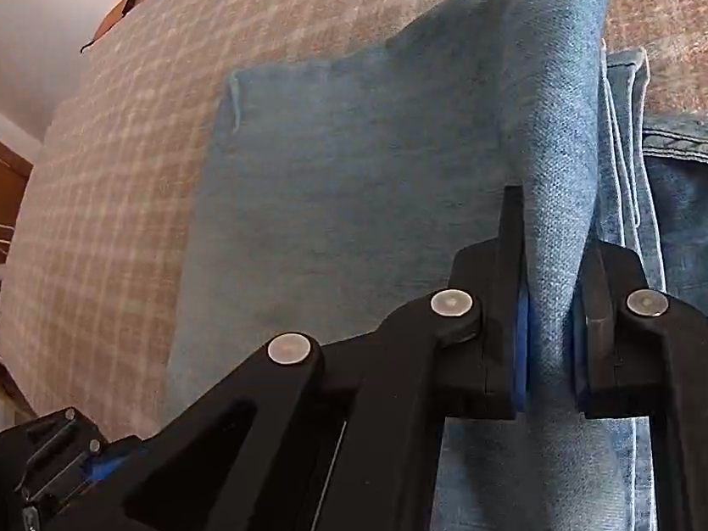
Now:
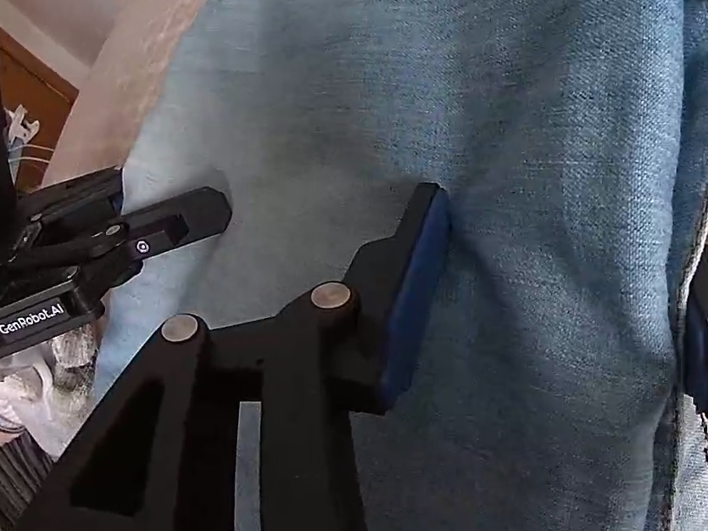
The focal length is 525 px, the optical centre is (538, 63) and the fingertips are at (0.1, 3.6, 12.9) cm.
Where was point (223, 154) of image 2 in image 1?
[248, 284]
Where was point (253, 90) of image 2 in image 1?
[268, 226]
